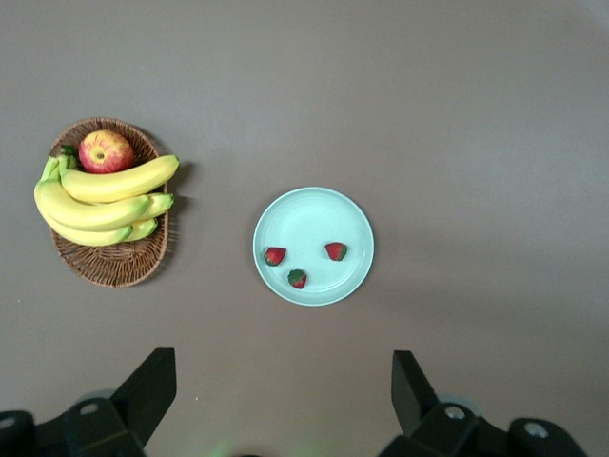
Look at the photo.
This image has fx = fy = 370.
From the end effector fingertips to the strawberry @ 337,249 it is 44 cm.
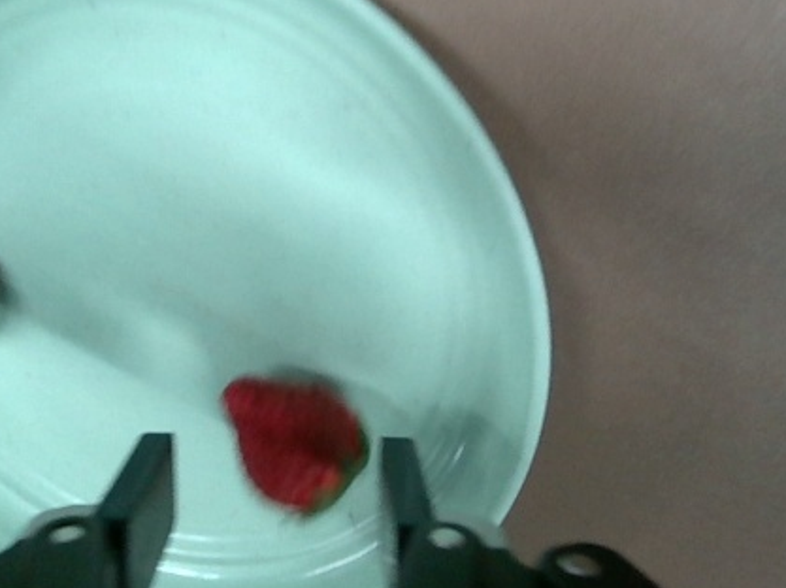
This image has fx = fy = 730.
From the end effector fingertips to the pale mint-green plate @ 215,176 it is 8 cm.
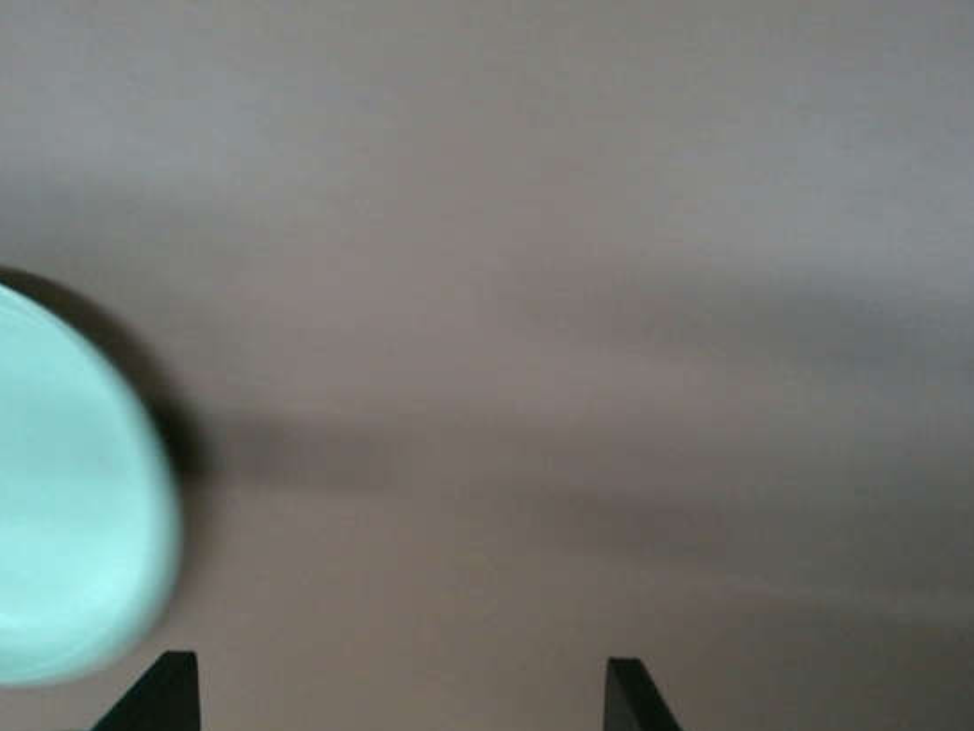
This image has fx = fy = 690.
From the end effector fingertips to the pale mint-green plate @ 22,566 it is 25 cm.
